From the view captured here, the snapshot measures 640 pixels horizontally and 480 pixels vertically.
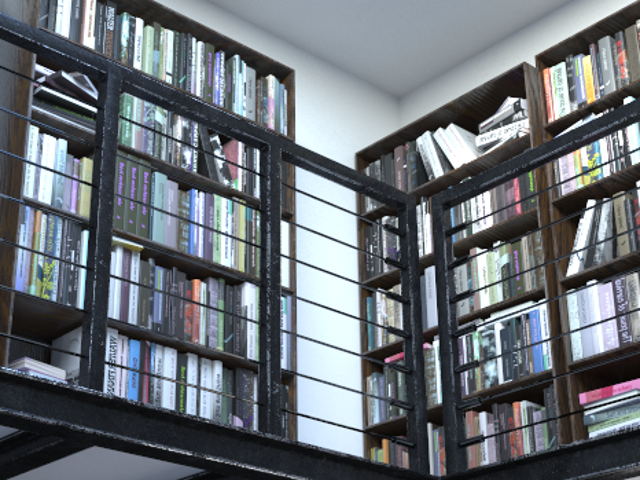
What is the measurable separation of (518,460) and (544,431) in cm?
87

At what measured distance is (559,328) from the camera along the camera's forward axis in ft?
13.0

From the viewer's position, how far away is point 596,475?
284 centimetres

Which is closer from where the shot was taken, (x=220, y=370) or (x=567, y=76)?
(x=220, y=370)

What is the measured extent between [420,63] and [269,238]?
216 cm

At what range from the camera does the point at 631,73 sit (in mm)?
4032

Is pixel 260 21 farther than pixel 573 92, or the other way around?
pixel 260 21

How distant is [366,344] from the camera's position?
458 cm

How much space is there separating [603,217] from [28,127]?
181 cm

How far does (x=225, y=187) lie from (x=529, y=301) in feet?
3.51

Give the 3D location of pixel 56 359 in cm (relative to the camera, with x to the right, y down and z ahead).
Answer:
(-76, 34, 347)

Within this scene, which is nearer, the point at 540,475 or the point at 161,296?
the point at 540,475

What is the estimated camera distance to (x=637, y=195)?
152 inches

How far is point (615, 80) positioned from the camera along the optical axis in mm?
4057

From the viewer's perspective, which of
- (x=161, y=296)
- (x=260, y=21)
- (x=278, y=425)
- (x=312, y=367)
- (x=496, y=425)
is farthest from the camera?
(x=260, y=21)

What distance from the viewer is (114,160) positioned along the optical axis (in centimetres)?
281

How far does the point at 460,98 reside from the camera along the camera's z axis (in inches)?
179

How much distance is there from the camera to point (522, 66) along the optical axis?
172 inches

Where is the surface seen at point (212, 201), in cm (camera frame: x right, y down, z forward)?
(-35, -12, 390)

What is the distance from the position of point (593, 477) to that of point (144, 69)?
1941mm

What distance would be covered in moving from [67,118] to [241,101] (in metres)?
0.72

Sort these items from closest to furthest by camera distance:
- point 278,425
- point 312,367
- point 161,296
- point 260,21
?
point 278,425
point 161,296
point 312,367
point 260,21

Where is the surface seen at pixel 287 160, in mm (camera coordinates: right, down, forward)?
(-87, -213, 3271)
